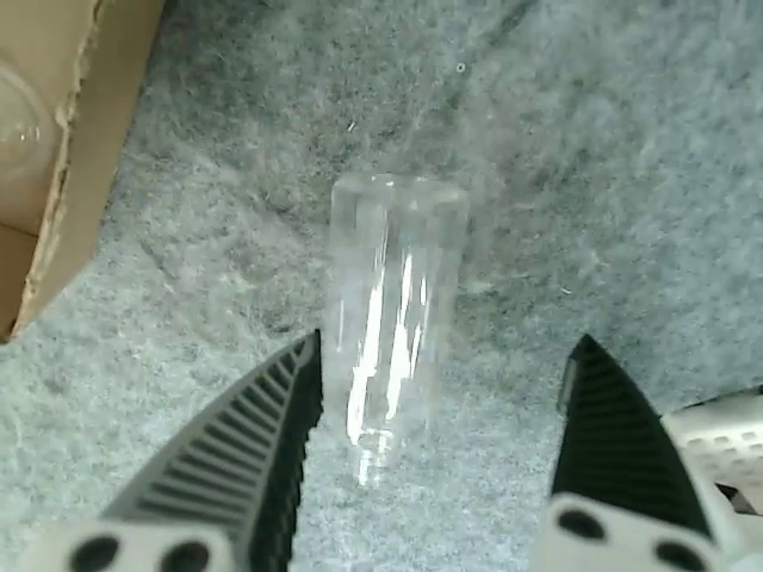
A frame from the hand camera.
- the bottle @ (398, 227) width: 5.0 cm.
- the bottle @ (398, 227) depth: 19.9 cm.
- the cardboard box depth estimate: 13.5 cm.
